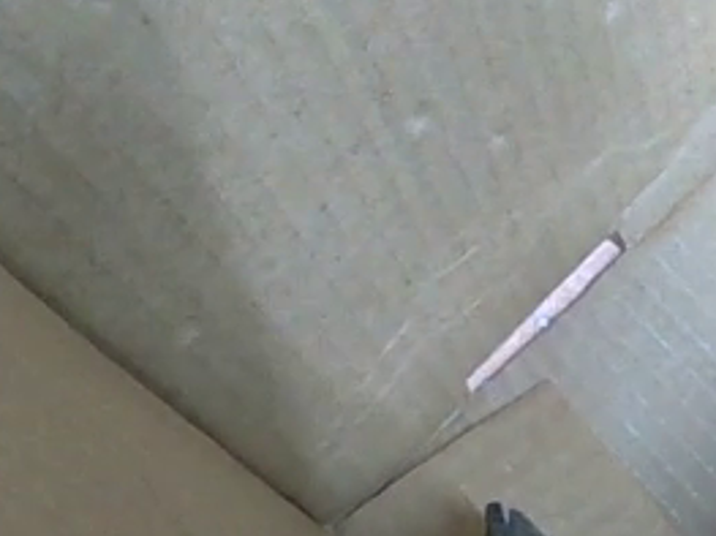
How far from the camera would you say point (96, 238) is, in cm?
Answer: Looks like 12.0 cm.
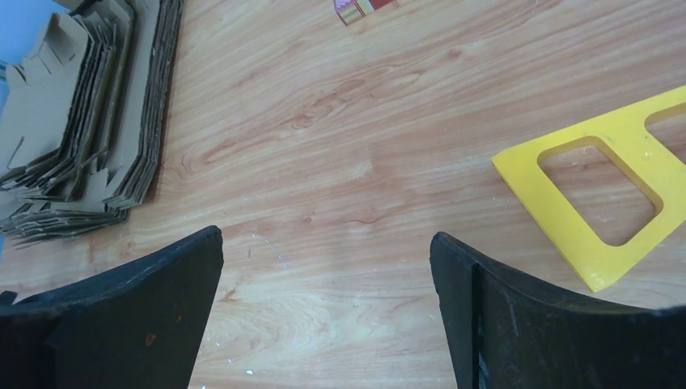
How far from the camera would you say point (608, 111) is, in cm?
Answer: Looks like 21.2 cm.
